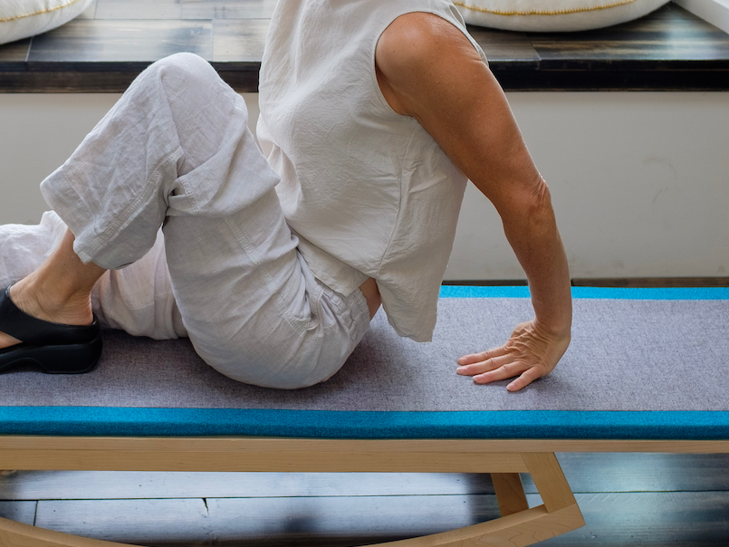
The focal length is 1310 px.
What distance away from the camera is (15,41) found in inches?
99.7

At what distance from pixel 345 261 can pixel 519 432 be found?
0.31m

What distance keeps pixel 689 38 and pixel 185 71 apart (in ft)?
4.82

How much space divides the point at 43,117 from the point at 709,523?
4.62 ft

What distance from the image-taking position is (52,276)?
67.3 inches

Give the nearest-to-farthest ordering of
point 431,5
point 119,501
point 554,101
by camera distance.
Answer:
point 431,5 → point 119,501 → point 554,101

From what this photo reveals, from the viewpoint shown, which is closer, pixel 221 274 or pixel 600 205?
pixel 221 274

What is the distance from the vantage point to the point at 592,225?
2750 mm

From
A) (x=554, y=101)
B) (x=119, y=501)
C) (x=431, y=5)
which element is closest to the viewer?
(x=431, y=5)

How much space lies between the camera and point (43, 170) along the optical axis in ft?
8.38

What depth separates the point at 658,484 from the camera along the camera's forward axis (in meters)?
2.13

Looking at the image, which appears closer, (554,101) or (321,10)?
(321,10)

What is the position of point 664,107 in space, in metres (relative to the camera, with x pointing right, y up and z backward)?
(0.59, 0.33, -2.65)

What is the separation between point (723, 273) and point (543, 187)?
1332 millimetres

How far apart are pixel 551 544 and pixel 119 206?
0.85m

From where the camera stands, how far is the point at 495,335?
77.0 inches

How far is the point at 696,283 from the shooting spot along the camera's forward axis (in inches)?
111

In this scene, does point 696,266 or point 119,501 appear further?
point 696,266

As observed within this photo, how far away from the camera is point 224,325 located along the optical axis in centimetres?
164

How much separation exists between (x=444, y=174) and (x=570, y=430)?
37 centimetres

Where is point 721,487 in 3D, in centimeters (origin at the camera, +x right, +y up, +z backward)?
(56, -34, -213)

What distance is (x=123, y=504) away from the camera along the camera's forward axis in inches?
78.3

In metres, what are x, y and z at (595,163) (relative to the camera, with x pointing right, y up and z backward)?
(0.46, 0.22, -2.69)
